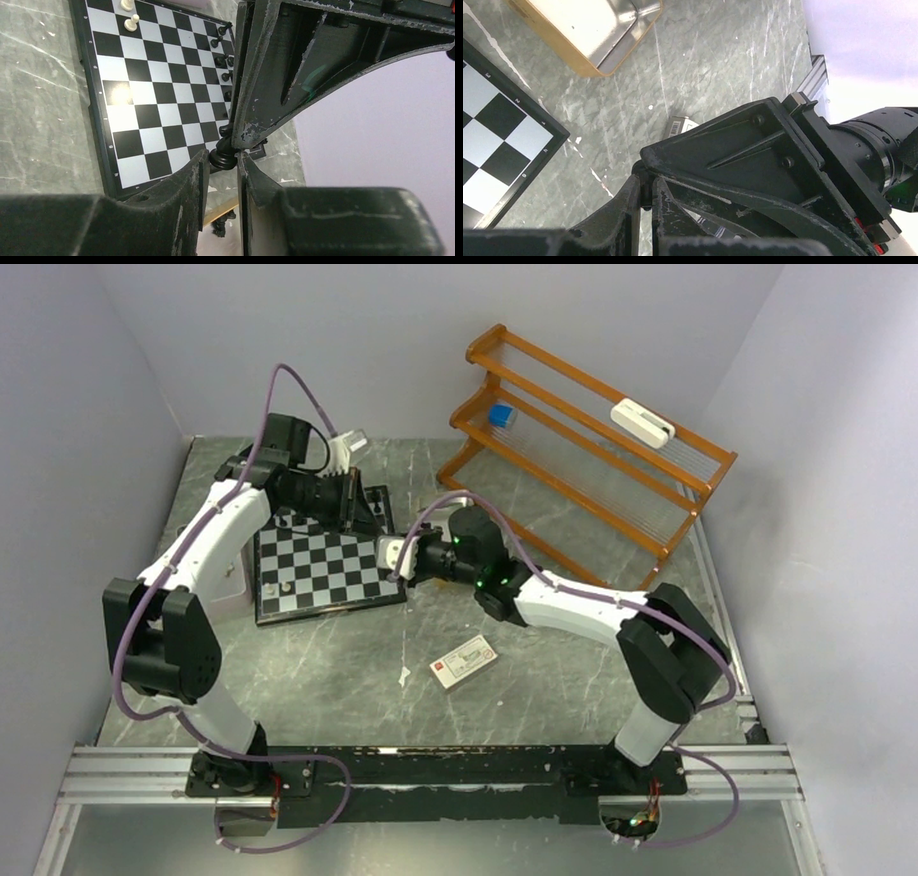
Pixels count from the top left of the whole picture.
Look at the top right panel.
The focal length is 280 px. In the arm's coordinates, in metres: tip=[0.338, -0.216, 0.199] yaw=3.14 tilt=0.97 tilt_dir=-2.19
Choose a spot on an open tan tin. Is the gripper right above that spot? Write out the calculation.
Open tan tin: at (586, 21)
Spot straight below the gripper: (540, 142)
Offset right in the image ≈ 0.059 m
Offset up in the image ≈ 0.129 m
Image right, in the arm's axes = (cos(yaw), sin(yaw)) = (cos(3.14), sin(3.14)) = (-1.000, 0.002)
Image up, in the arm's axes = (-sin(yaw), cos(yaw)) = (-0.002, -1.000)
Move = offset right × image right + offset up × image up = 0.059 × (-1.000, 0.002) + 0.129 × (-0.002, -1.000) = (-0.059, -0.129) m
New position = tip + move = (0.338, -0.216) + (-0.059, -0.129) = (0.279, -0.345) m
Distance to move = √((-0.059)² + (-0.129)²) = 0.142 m
Lined up (within 0.02 m)? 0.142 ≥ 0.02, so no
